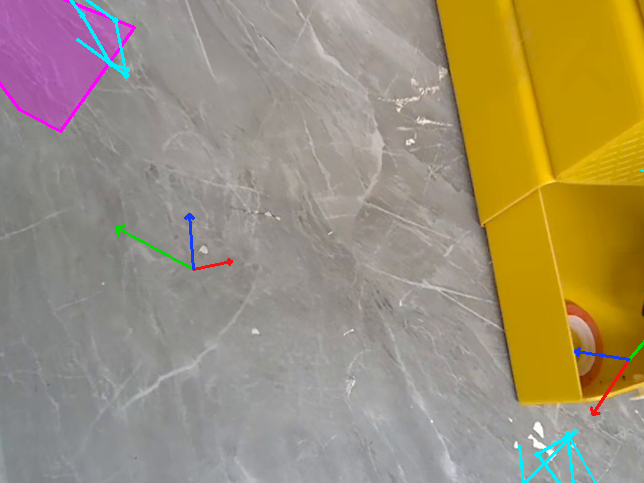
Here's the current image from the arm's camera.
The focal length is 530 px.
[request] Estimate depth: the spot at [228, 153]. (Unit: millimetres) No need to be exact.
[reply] 324 millimeters
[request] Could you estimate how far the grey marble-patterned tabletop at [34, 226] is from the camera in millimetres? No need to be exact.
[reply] 279 millimeters
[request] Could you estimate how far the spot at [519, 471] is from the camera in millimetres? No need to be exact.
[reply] 319 millimeters
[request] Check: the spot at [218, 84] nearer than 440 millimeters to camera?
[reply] yes
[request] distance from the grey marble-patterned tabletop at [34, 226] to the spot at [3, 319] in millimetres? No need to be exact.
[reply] 44 millimeters
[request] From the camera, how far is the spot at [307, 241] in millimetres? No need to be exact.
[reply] 322 millimeters
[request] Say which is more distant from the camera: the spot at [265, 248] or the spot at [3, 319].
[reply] the spot at [265, 248]
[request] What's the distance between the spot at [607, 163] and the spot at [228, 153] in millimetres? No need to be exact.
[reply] 216 millimeters
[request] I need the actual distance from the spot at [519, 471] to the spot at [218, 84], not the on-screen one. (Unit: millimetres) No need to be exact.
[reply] 293 millimeters
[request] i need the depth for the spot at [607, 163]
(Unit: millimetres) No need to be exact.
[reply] 281 millimeters
